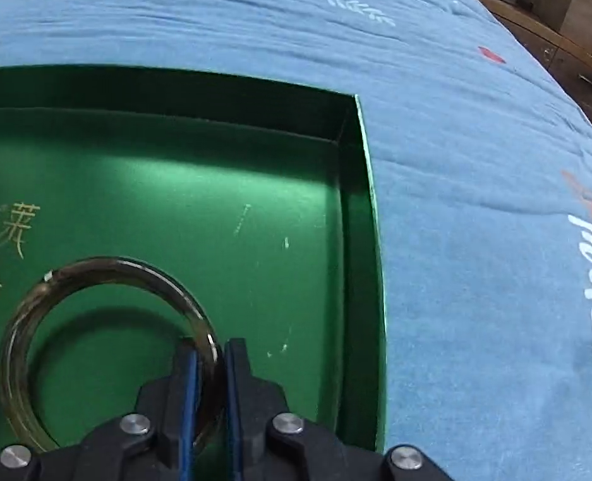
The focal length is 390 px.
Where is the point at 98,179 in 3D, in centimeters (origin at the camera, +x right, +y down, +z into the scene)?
(-9.2, -3.0, 16.4)

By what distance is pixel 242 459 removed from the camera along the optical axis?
0.215 ft

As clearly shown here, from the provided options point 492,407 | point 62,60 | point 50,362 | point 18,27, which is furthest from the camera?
point 18,27

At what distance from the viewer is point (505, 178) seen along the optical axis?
0.774 feet

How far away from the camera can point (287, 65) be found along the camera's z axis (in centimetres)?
27.0

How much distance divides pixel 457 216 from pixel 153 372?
0.558ft

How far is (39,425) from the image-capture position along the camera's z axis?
0.313 ft

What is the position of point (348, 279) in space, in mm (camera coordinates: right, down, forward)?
(21, 15, 153)

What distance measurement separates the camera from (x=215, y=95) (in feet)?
0.613

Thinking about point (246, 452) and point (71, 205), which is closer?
point (246, 452)

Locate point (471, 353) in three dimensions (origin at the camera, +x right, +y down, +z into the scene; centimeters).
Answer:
(7.9, 4.8, 15.3)

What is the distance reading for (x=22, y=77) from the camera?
0.547ft

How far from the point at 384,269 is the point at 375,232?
0.133 ft

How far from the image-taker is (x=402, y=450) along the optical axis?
0.226 feet

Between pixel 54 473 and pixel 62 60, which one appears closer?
pixel 54 473

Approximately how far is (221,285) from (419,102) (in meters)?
0.217

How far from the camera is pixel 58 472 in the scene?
54 millimetres

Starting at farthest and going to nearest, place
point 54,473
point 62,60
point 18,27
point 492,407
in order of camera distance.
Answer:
point 18,27
point 62,60
point 492,407
point 54,473

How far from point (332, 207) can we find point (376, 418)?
0.104 meters

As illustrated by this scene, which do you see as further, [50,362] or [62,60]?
[62,60]

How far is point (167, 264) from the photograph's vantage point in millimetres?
146

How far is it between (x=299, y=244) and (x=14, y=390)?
0.407ft

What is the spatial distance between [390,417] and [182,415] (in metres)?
0.087
